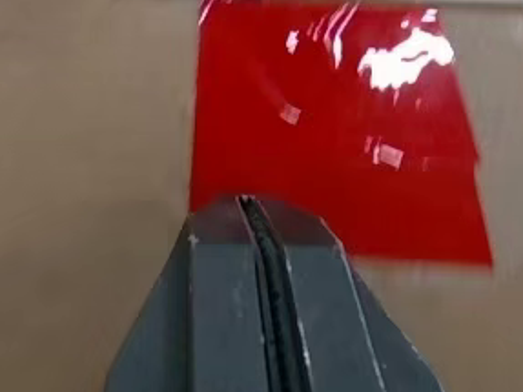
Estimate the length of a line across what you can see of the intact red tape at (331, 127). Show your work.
Real size ≈ 4.7 cm
Edge pixels: (195, 119), (473, 137)
Size in pixels = sqrt((473 - 195)^2 + (137 - 119)^2) = 279 px
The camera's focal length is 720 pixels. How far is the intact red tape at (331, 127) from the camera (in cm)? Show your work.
Depth = focal length * real size / size in pixels = 720 * 4.7 / 279 = 12.1 cm
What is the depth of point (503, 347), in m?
0.10
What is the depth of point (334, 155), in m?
0.12
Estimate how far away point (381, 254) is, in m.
0.11
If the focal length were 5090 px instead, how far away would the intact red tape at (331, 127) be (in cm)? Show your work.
Depth = focal length * real size / size in pixels = 5090 * 4.7 / 279 = 85.7 cm
